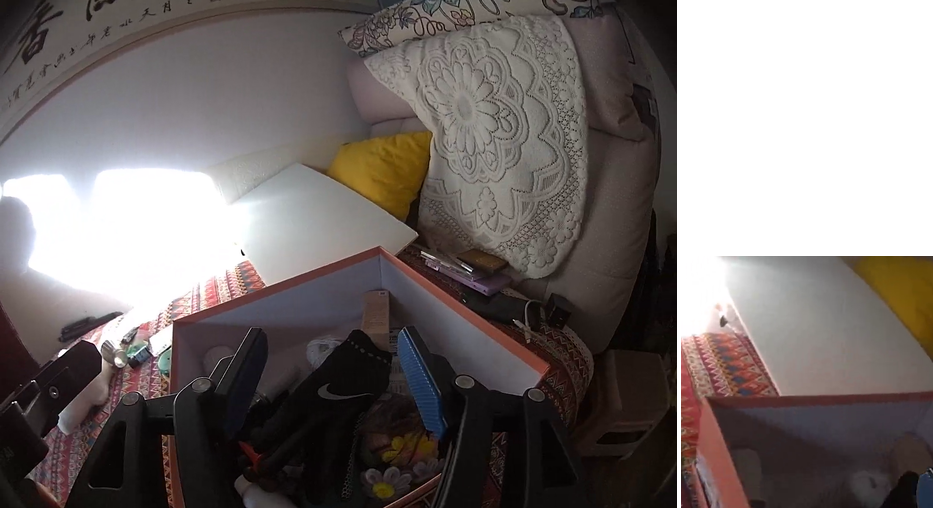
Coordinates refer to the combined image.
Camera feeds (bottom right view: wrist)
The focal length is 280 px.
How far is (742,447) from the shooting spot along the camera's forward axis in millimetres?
341

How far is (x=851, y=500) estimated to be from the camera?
37.1 centimetres

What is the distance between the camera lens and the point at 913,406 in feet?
1.47

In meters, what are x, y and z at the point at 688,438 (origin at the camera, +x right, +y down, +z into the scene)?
(-0.145, 0.071, 0.341)

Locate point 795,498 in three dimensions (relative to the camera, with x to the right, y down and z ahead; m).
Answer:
(-0.013, 0.152, 0.365)

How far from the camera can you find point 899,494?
0.33m

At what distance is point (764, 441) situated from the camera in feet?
1.15

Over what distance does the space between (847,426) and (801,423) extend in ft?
0.25

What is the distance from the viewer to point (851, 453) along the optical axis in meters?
0.45

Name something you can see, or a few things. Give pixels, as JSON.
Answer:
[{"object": "white board", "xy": [825, 321]}, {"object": "yellow cushion", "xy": [925, 299]}]

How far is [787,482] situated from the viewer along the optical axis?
1.261ft

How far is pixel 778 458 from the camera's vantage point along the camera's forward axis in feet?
1.24

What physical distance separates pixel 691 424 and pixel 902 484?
0.918ft

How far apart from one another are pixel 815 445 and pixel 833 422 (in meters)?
0.04
